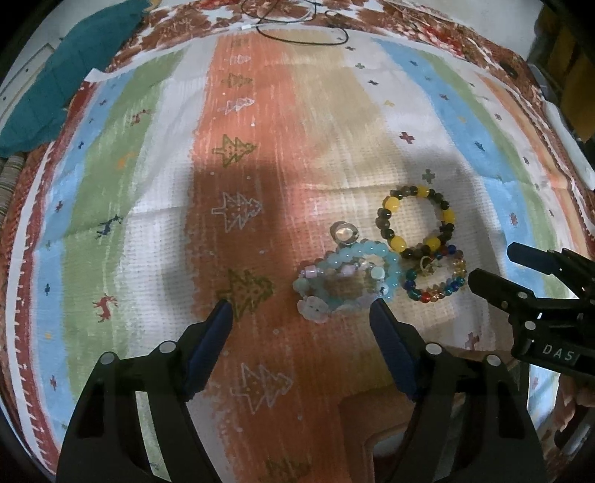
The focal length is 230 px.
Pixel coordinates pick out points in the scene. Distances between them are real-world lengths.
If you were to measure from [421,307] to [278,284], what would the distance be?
0.387ft

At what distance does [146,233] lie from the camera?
0.534ft

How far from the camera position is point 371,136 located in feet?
0.706

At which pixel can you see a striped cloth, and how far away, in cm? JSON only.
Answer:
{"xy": [334, 123], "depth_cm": 21.8}

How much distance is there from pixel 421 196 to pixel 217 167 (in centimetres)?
19.3

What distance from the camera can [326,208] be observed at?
0.608ft

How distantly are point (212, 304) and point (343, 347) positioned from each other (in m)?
0.098

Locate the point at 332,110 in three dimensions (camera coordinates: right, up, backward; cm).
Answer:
(3.5, 15.1, -22.4)

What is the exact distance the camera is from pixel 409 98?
24.8cm

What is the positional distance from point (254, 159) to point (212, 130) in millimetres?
64

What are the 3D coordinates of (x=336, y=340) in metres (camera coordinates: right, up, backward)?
(0.025, -0.068, -0.152)

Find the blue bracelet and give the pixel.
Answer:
(349, 277)

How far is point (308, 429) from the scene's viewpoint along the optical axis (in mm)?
125

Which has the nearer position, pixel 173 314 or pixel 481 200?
pixel 173 314

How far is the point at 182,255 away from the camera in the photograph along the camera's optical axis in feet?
0.525

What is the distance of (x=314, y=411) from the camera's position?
5.15 inches

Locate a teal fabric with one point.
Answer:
[70,70]

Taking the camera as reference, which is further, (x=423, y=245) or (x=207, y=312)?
(x=423, y=245)

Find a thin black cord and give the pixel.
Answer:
(304, 42)

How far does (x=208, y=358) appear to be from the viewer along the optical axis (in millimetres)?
80

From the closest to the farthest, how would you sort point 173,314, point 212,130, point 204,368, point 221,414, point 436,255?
1. point 204,368
2. point 221,414
3. point 173,314
4. point 436,255
5. point 212,130
